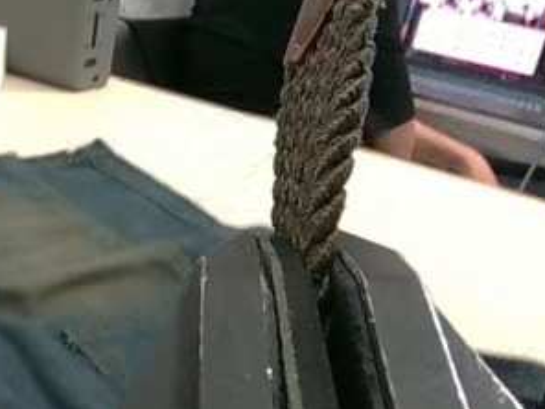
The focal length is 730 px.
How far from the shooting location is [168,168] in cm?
57.6

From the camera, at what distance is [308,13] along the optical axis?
3.98 inches

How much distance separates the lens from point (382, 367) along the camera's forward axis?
0.063 meters

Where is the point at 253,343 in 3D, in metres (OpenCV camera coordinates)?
(-0.002, 0.013, 0.065)

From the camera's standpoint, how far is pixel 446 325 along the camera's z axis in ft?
0.226

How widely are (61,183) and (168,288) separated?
0.151m

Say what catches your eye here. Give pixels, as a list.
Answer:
- braided belt (330, 70)

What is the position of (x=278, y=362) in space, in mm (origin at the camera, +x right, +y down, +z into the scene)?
(1, 14, 65)

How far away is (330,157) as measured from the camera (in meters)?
0.082

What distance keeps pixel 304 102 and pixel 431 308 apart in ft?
0.115

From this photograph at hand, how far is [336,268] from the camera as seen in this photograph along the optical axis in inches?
3.01

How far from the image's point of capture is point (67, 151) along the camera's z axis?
54.2 centimetres

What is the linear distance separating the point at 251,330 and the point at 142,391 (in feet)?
0.037

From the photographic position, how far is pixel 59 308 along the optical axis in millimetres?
336

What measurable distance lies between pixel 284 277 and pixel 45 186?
0.431 m
